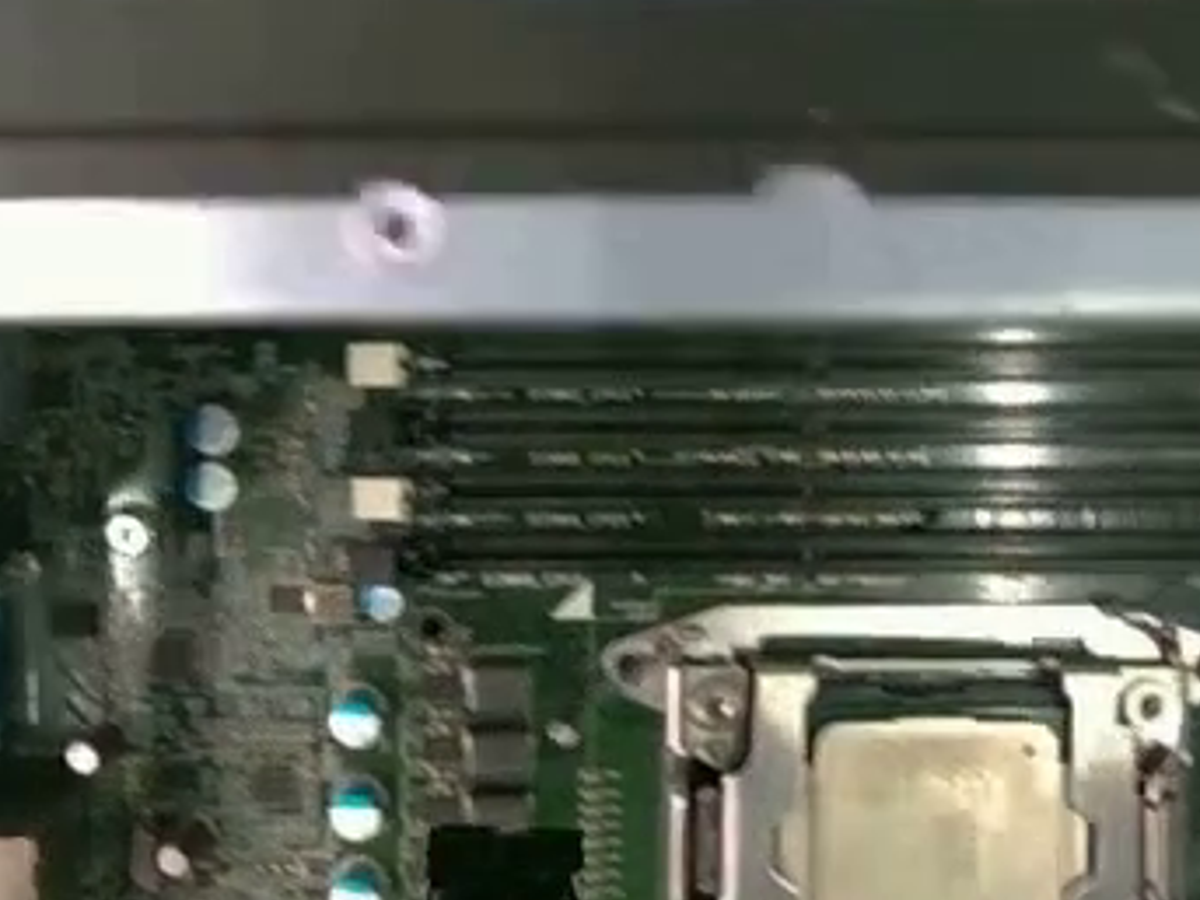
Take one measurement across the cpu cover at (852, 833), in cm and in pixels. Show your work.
Actual size ≈ 8.0 cm
Edge pixels: (673, 833), (1180, 833)
Apparent size = 1180 - 673 = 507 px
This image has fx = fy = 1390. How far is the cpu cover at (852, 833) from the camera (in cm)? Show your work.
Depth = focal length × actual size / apparent size = 1390 × 8.0 / 507 = 21.9 cm
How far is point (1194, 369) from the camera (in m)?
0.221
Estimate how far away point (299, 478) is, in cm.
22.6
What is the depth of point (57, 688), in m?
0.227
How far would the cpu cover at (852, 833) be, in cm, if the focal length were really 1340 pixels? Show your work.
Depth = focal length × actual size / apparent size = 1340 × 8.0 / 507 = 21.1 cm
